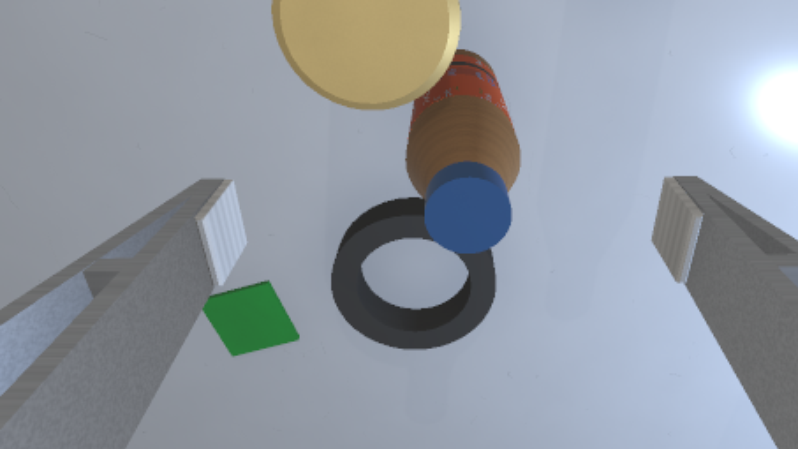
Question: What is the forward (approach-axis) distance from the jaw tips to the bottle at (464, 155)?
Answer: 8.2 centimeters.

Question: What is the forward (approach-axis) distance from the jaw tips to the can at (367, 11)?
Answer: 9.5 centimeters.

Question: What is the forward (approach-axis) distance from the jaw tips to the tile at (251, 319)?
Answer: 20.3 centimeters.

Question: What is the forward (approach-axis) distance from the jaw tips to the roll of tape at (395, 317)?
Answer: 19.5 centimeters.

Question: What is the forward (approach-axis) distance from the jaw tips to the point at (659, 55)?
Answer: 21.6 centimeters.

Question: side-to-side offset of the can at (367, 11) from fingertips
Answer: 2.8 centimeters to the left.

